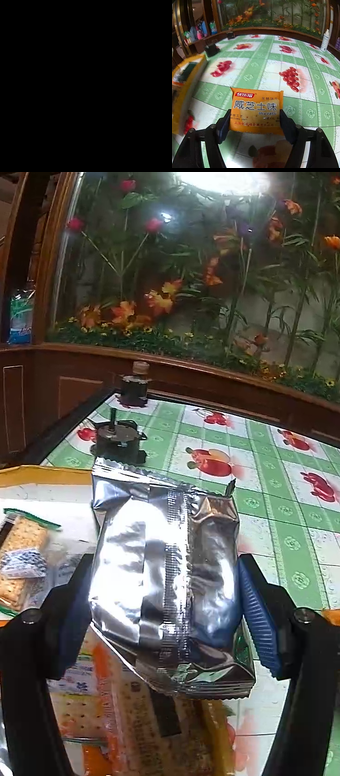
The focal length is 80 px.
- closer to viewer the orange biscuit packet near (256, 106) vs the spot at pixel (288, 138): spot at pixel (288, 138)
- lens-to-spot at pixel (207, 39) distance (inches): 41
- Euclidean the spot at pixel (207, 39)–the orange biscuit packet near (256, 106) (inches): 60
